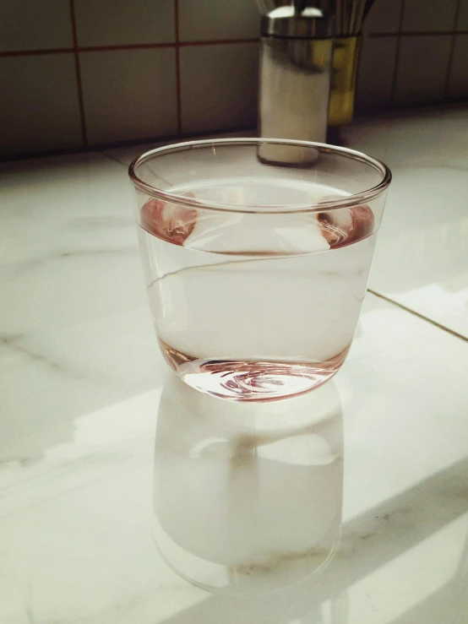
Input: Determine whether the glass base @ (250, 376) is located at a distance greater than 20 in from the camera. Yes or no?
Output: no
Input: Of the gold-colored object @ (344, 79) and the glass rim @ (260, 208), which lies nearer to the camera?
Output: the glass rim
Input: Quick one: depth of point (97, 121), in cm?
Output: approx. 69.8 cm
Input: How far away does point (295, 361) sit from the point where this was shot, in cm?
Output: approx. 32.4 cm
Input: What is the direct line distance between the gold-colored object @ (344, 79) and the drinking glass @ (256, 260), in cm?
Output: approx. 41.7 cm
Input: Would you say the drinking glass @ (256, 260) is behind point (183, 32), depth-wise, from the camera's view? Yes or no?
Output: no
